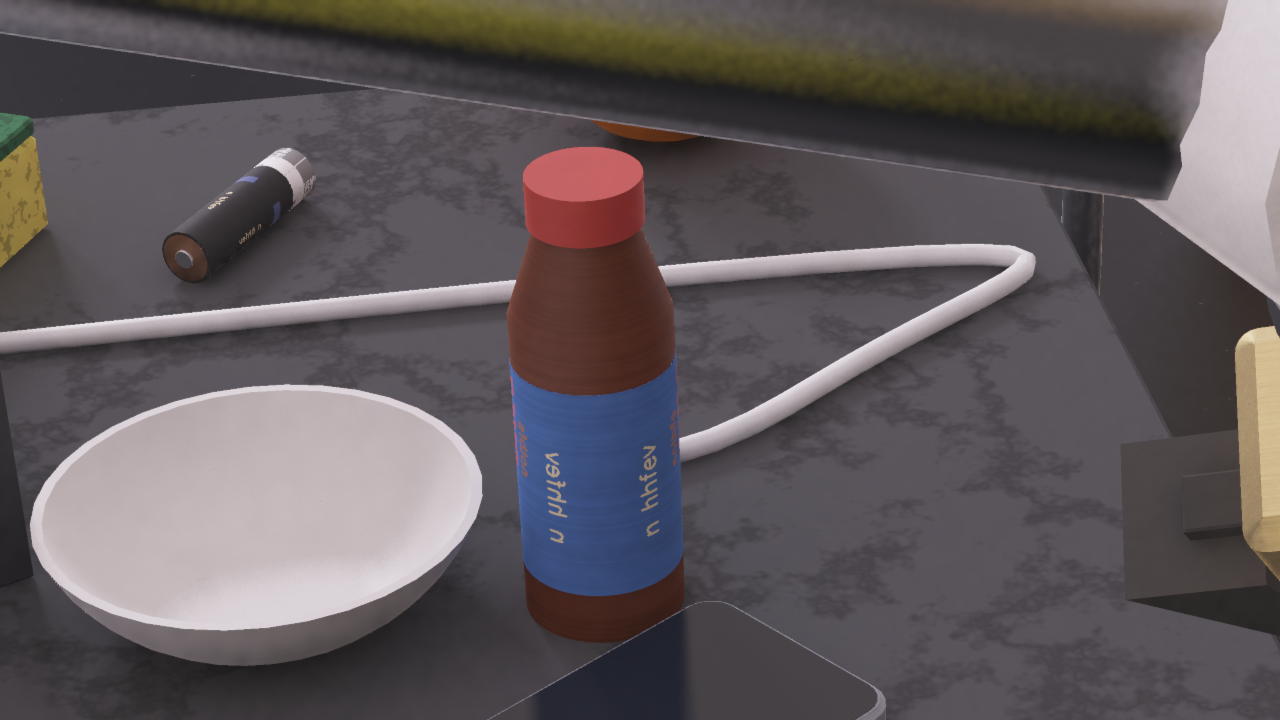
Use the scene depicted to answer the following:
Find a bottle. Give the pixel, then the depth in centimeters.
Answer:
[595,403], 79.5 centimeters

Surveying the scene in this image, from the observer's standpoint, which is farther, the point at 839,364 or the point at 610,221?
the point at 839,364

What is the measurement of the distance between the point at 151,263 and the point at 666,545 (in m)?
0.270

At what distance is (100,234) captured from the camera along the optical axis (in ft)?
3.423

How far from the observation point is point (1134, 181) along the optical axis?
1.372 ft

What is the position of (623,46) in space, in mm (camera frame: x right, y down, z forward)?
(-2, -39, 395)

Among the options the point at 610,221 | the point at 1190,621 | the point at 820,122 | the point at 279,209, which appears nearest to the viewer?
the point at 820,122

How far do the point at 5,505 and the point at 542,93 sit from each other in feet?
1.591

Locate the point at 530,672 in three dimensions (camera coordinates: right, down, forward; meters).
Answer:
(-0.028, 0.081, 0.822)

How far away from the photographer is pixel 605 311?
78.6 centimetres

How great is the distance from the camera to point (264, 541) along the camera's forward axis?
873 mm

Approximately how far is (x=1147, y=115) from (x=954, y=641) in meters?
0.432

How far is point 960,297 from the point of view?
3.185 feet

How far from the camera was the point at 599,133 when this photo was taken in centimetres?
109.4

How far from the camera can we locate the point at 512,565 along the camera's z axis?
0.865 metres

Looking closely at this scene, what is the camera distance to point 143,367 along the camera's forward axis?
3.171 ft

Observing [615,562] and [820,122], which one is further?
[615,562]

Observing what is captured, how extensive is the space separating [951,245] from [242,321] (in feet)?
0.734

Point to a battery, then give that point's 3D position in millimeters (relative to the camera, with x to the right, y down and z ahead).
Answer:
(238, 215), at (-129, -47, 1018)
